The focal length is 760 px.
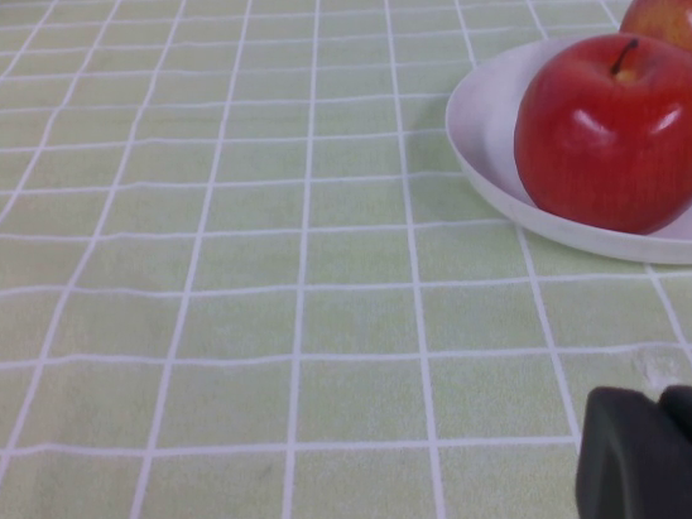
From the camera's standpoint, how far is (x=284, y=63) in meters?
0.48

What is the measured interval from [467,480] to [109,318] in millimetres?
159

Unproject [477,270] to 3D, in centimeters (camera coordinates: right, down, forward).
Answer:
(5.6, 0.5, 32.1)

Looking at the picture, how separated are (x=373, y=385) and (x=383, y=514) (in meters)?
0.05

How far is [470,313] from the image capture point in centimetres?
30.2

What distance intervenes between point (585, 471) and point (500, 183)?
0.26 metres

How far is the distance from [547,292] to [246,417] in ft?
0.43

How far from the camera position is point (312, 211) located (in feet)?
1.18

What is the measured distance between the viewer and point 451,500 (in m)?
0.24

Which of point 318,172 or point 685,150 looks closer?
point 685,150

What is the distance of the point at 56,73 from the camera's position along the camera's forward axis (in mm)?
486

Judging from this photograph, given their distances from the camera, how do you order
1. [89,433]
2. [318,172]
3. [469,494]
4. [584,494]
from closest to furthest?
[584,494] < [469,494] < [89,433] < [318,172]

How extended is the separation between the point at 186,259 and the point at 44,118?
0.17 meters

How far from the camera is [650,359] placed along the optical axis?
279 mm

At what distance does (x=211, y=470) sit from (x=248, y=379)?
4.0 centimetres

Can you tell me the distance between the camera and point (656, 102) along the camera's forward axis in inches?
11.09

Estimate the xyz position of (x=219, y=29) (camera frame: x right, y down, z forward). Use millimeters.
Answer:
(-85, -155, 523)

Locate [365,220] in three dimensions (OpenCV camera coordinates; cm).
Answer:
(0.9, -1.8, 35.3)

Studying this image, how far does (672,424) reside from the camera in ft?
0.32

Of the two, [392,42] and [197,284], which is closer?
[197,284]

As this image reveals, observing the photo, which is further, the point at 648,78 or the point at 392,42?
the point at 392,42

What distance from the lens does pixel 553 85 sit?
301 mm

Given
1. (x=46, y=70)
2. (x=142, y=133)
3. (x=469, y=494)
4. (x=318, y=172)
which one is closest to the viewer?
(x=469, y=494)
